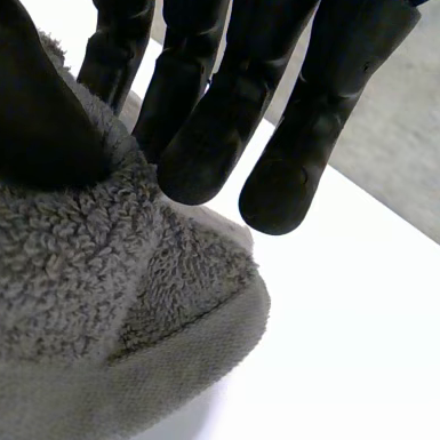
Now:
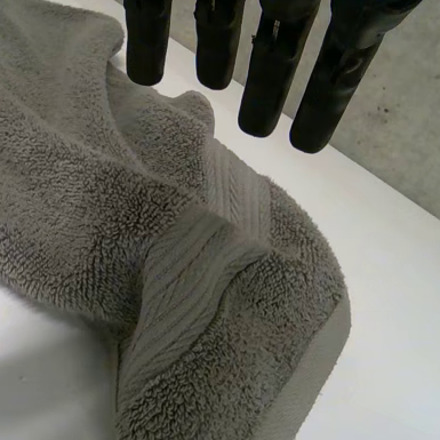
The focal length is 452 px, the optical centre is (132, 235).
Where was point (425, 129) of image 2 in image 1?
[395, 124]
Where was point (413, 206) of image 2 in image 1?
[381, 208]
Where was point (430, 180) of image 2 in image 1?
[399, 179]
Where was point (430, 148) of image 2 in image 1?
[400, 144]
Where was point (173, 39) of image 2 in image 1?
hidden
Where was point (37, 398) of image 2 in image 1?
out of view
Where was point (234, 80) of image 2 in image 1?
hidden
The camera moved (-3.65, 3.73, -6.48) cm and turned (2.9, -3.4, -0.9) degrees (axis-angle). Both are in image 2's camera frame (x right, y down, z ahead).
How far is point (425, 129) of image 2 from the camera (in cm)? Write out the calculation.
Match in image 1: (395, 124)
Lens distortion: too large to triangulate
Depth ≈ 58.0 cm
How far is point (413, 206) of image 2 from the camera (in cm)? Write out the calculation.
Match in image 1: (381, 208)
Lens distortion: small
Without the rotation = (381, 208) rotated by (-2.9, 3.4, 0.9) degrees = (417, 235)
Disparity in y = 235 - 206 = 29 px
Pixels from centre = 235 - 235 = 0 px
Depth = (focal length · move down - pixels from centre · move ahead) / disparity = (452 · 3.73 - 0 · (-6.48)) / 29 = (1685.96 - 0) / 29 = 1685.96 / 29 = 58.1 cm
